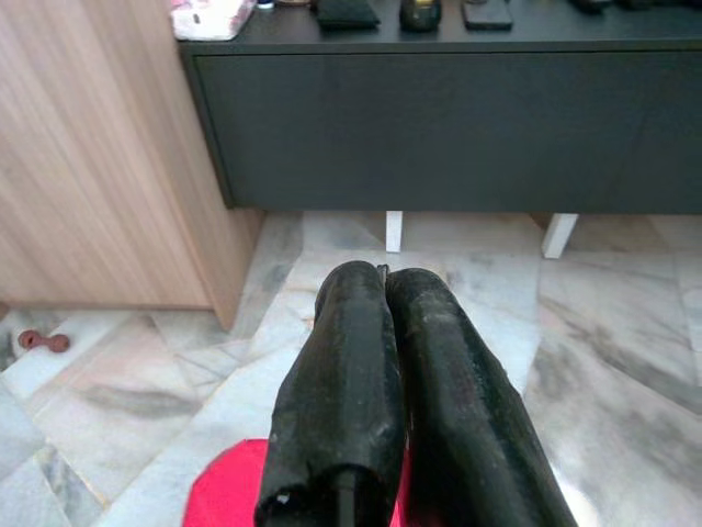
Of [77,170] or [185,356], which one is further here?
[185,356]

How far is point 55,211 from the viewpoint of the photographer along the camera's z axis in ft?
2.49

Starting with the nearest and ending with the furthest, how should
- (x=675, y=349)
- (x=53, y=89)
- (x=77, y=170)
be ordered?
(x=53, y=89), (x=77, y=170), (x=675, y=349)

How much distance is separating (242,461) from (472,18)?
0.73 metres

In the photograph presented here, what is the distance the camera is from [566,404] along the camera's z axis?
2.805ft

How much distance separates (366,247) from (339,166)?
0.34m

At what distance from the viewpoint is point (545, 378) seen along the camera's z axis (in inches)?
35.18

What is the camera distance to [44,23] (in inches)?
20.68

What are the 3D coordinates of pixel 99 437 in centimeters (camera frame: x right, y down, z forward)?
(-47.1, 34.4, 84.1)

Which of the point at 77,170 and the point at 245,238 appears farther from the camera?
the point at 245,238

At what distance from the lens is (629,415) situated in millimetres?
834

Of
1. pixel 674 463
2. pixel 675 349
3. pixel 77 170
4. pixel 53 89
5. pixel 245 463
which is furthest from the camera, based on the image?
pixel 675 349

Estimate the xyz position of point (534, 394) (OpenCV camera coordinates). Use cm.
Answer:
(36.9, 27.3, 87.2)

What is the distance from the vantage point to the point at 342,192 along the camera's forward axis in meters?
0.91

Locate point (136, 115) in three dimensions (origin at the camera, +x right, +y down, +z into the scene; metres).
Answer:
(-0.294, -0.195, 0.618)

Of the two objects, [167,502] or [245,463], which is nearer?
[245,463]

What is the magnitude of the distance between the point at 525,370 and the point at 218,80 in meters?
0.80

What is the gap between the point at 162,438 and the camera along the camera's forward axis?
834mm

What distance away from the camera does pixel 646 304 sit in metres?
1.00

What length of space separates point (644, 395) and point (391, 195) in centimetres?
63.1

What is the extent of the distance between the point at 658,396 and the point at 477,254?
0.48 m

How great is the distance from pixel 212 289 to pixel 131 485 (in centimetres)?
37.3

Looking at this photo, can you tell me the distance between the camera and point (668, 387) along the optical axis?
86.7cm
